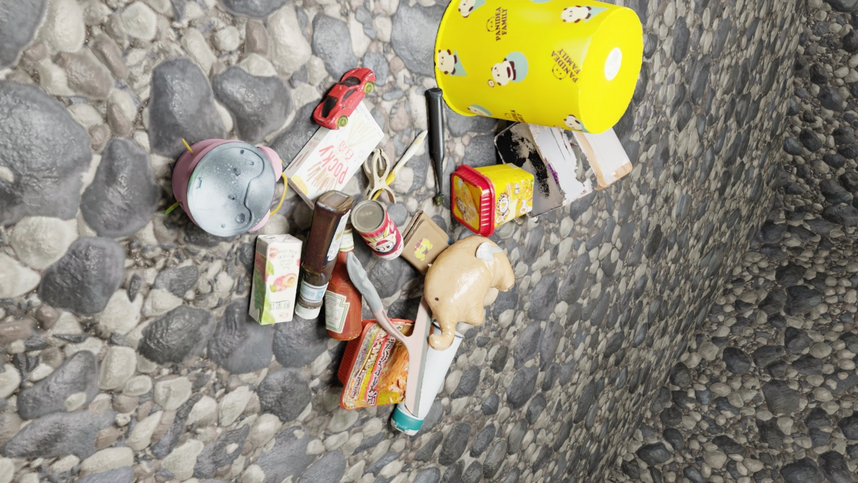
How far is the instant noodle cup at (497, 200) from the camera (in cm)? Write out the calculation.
Endpoints: (450, 200), (532, 200)
Actual size ≈ 15.0 cm
Size in the image = 532 - 450 = 82 px
Focal length ≈ 620 px
Depth = focal length × actual size / size in the image = 620 × 15.0 / 82 = 113.4 cm
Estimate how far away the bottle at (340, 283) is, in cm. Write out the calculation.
Endpoints: (346, 225), (346, 340)
Actual size ≈ 17.9 cm
Size in the image = 340 - 225 = 115 px
Depth = focal length × actual size / size in the image = 620 × 17.9 / 115 = 96.5 cm
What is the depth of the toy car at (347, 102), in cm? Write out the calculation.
Endpoints: (368, 68), (322, 126)
Actual size ≈ 10.2 cm
Size in the image = √((368 - 322)² + (126 - 68)²) = 74 px
Depth = focal length × actual size / size in the image = 620 × 10.2 / 74 = 85.5 cm
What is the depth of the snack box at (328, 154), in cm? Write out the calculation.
Endpoints: (370, 112), (299, 196)
Actual size ≈ 15.7 cm
Size in the image = √((370 - 299)² + (196 - 112)²) = 110 px
Depth = focal length × actual size / size in the image = 620 × 15.7 / 110 = 88.5 cm
